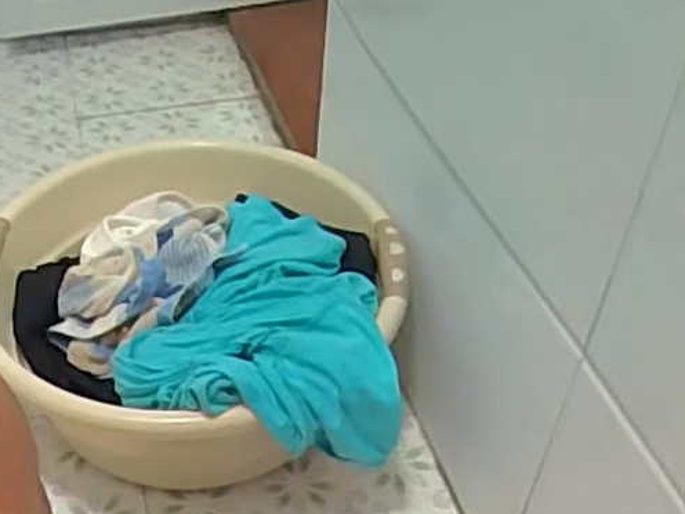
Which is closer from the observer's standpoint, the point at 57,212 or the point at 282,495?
the point at 282,495

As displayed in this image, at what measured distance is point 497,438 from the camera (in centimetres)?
93.6

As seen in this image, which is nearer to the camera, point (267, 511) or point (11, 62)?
point (267, 511)

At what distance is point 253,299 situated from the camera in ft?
2.698

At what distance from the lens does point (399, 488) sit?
2.918ft

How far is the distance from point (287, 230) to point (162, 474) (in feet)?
0.921

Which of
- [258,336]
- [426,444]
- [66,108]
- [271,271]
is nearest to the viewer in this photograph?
[258,336]

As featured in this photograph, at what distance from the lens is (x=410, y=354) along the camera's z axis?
3.062 feet

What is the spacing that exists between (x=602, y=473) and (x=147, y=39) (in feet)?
3.913

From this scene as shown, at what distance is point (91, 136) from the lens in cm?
143.4

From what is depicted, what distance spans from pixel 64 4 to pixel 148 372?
1030mm

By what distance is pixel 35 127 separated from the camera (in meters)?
1.440

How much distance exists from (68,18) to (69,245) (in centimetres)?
74.6

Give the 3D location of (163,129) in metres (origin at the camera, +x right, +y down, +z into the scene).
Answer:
(-0.290, -0.207, 1.455)

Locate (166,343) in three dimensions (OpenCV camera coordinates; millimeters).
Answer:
(-159, 78, 798)

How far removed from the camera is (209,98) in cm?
150.8

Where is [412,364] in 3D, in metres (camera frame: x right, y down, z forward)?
(0.072, 0.112, 0.936)

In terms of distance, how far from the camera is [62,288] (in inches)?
36.23

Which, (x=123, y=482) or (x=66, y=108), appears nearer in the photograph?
(x=123, y=482)

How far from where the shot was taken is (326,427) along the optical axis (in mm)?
748

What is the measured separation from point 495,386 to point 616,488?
20.9 cm

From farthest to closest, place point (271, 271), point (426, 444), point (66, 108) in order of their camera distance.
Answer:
point (66, 108)
point (426, 444)
point (271, 271)

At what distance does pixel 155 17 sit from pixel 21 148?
1.264ft
